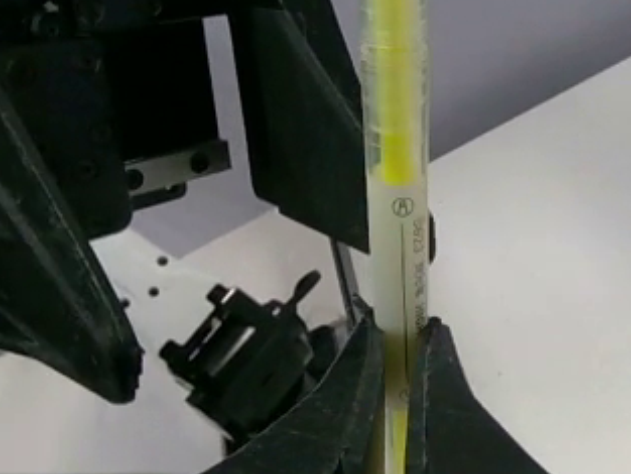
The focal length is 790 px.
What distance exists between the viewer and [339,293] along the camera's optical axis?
27.74 inches

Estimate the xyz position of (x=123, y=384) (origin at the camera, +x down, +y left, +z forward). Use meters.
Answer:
(0.025, 0.032, 0.139)

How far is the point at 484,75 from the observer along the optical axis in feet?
2.52

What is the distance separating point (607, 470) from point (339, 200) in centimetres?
36.4

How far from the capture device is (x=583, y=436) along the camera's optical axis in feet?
1.61

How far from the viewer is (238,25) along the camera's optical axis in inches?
8.10

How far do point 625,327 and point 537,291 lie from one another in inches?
3.23

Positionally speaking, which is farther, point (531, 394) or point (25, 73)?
point (531, 394)

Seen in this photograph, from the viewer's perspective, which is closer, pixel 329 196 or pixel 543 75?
pixel 329 196

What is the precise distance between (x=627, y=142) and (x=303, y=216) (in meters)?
0.53

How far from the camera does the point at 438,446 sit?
0.281 feet

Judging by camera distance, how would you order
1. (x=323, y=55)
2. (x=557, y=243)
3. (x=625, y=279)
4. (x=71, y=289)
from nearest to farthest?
(x=71, y=289) → (x=323, y=55) → (x=625, y=279) → (x=557, y=243)

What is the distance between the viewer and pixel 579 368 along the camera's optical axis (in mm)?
528

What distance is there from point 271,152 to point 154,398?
1.882ft

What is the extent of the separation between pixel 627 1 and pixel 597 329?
1.208 feet

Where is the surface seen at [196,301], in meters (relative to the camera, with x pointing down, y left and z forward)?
(0.041, 0.074, 0.521)

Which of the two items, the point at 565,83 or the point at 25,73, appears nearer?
the point at 25,73

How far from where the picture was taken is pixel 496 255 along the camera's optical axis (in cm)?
64.3

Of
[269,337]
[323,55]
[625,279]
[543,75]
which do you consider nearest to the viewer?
[323,55]

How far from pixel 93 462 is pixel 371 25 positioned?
0.68 metres

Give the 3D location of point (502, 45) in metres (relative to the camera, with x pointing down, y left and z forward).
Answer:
(-0.186, -0.181, 0.750)

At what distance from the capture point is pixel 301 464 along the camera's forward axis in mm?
83

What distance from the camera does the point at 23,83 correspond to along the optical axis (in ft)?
0.63
